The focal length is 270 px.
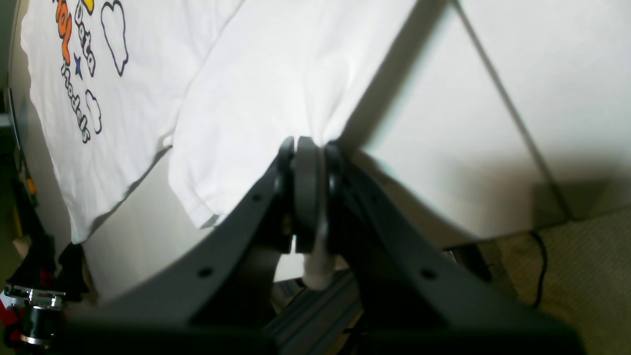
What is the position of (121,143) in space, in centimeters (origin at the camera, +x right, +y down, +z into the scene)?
(-19.3, -3.4, 26.7)

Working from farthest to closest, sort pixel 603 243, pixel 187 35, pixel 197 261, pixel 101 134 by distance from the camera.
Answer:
pixel 603 243
pixel 101 134
pixel 187 35
pixel 197 261

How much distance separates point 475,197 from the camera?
9.1 cm

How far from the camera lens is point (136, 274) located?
0.335m

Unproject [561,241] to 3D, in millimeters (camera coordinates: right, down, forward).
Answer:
(598, 155, 651)

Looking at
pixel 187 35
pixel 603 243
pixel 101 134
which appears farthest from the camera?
pixel 603 243

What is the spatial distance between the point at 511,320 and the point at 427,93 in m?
0.071

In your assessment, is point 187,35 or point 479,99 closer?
point 479,99

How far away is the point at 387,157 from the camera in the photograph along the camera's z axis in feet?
0.343

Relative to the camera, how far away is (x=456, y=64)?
85 mm

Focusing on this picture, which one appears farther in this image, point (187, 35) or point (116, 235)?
point (116, 235)

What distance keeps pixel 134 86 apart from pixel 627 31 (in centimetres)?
27.8

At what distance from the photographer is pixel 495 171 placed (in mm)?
86

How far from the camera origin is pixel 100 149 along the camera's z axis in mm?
311

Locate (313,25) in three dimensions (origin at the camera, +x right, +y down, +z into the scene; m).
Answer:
(-0.001, -0.062, 0.110)

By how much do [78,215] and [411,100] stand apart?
22.85 inches

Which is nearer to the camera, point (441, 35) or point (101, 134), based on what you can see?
point (441, 35)

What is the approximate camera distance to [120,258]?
0.367m

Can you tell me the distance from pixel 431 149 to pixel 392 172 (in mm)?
16

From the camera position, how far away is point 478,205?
0.091 m

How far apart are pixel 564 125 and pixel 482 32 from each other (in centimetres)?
3.5

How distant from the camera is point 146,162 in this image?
0.239m
